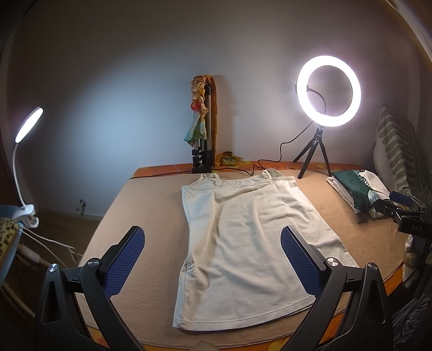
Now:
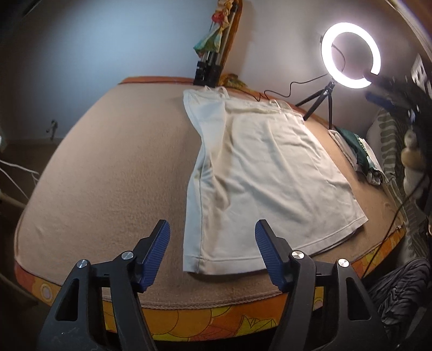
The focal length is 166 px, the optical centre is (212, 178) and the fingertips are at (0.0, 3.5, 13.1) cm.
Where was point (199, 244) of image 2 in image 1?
[181, 312]
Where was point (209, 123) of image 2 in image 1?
[197, 221]
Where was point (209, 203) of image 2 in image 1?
[191, 288]
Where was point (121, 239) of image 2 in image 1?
[138, 306]
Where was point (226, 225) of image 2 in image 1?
[204, 301]
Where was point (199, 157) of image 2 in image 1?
[188, 253]
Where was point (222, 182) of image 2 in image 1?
[204, 271]
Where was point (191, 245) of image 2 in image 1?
[177, 313]
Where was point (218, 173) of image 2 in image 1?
[201, 265]
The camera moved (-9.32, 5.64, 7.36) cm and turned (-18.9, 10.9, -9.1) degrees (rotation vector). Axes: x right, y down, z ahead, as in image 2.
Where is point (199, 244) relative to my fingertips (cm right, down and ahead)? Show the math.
Match in image 1: (181, 312)
Lens distortion: too large to triangulate
Depth ≈ 13.6 cm
Right of the camera ≈ -1.1 cm
Down from the camera ≈ 5.8 cm
Offset = (right, down, depth) − fingertips = (-1.1, 5.8, 13.6) − (0.0, 3.5, 13.1) = (-1.1, 2.3, 0.5) cm
Between the fingers? no
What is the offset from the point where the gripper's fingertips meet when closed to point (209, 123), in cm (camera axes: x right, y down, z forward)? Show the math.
Match in image 1: (197, 221)
Lens distortion: small
With the camera's turn undone = (197, 221) rotated by (18.9, -10.9, 9.1) degrees = (163, 160)
Shift in x = 163 − 209 = -46 px
Pixels from centre = 163 − 212 = -49 px
Depth = (focal length × move right − pixels from centre × move ahead) / shift = (166 × (-9.32) − (-49) × 7.36) / (-46) = (-1547.12 − (-360.64)) / (-46) = -1186.48 / (-46) = 25.8 cm
Right of the camera ≈ -0.6 cm
Down from the camera ≈ -8.9 cm
Offset = (right, down, depth) − fingertips = (-0.6, -8.9, 25.8) − (0.0, 3.5, 13.1) = (-0.6, -12.4, 12.7) cm
Between the fingers? no
